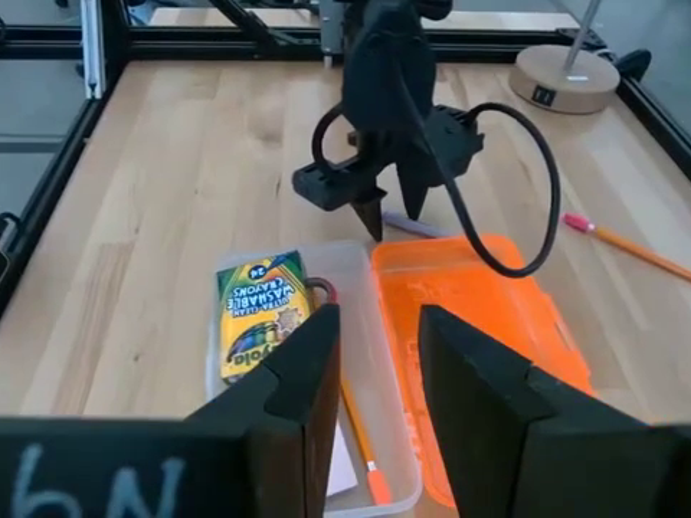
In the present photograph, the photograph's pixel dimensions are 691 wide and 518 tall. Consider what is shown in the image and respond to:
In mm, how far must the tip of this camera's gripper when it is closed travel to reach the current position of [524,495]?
53

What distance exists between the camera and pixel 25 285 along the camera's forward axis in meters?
0.41

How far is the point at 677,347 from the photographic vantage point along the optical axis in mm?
402

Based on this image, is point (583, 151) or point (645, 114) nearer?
point (583, 151)

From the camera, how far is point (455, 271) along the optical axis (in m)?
0.44

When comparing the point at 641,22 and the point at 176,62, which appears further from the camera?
the point at 641,22

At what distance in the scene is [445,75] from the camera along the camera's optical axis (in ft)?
2.29

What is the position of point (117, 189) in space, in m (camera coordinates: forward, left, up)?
(0.501, 0.250, 0.077)

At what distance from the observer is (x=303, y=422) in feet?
0.20

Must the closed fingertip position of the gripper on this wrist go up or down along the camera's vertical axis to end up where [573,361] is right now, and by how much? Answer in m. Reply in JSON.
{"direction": "down", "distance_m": 0.066}

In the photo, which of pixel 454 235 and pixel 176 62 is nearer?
pixel 454 235

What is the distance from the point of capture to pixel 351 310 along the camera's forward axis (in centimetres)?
41.0

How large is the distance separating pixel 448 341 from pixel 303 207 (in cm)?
41.9

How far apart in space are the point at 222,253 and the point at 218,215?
0.06 metres

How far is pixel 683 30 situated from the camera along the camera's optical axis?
10.368 feet

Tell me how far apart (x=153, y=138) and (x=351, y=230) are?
285 mm

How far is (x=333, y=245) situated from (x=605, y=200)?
0.31 metres

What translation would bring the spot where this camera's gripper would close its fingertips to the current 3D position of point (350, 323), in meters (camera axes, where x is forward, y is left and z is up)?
(0.292, 0.003, -0.037)

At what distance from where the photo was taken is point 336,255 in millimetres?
453

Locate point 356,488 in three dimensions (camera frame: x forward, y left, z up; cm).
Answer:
(31.3, -0.7, -15.5)

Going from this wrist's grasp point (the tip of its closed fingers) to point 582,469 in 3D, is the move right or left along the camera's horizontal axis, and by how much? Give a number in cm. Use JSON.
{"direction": "right", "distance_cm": 1.8}

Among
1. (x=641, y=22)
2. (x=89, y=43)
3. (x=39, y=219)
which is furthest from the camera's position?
(x=641, y=22)

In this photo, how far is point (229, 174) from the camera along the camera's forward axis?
20.71 inches

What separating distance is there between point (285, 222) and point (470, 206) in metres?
0.20

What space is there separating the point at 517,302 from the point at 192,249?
1.012 feet

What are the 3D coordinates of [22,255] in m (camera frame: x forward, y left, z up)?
(0.427, 0.306, 0.003)

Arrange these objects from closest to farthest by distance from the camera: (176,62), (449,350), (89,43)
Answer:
(449,350)
(89,43)
(176,62)
